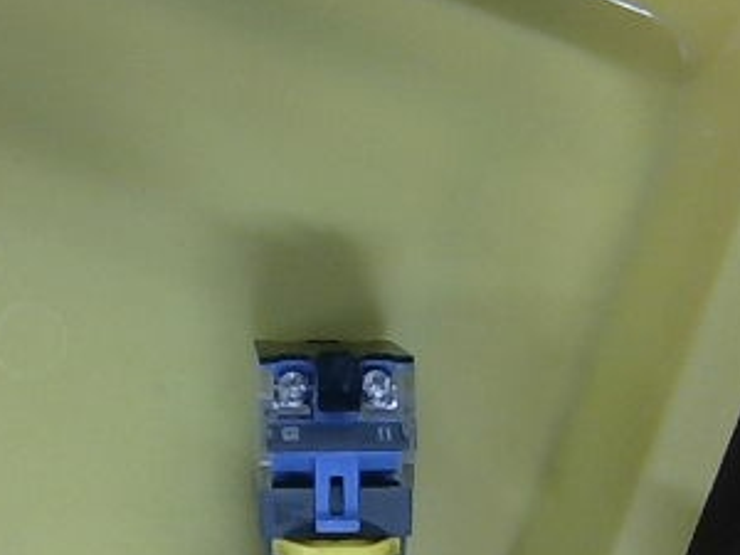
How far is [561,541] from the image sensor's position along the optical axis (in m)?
0.24

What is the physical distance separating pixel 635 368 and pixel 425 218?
0.05m

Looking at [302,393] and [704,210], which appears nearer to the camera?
[302,393]

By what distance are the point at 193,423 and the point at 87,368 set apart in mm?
25

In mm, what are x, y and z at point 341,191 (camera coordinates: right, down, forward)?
(-6, -18, 239)

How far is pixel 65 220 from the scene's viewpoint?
9.14 inches

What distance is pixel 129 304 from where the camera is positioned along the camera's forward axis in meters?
0.23

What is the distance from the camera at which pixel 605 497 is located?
22.9 cm

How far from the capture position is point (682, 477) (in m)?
0.22

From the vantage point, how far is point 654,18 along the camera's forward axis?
23.9cm

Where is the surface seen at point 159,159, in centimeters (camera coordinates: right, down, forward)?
(-4.3, -2.4, 23.4)

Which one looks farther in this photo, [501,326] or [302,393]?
[501,326]

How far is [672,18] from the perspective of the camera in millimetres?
238

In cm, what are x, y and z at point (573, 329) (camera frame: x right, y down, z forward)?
(4.3, 1.1, 24.6)

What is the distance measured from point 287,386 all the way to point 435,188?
59mm

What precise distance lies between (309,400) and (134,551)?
62 mm

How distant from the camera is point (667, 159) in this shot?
24.3 centimetres

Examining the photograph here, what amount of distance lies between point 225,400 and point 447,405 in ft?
0.16

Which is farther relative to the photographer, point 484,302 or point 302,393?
point 484,302

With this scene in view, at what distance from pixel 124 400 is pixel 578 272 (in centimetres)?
10.0

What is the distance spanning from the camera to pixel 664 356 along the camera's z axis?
0.23 m
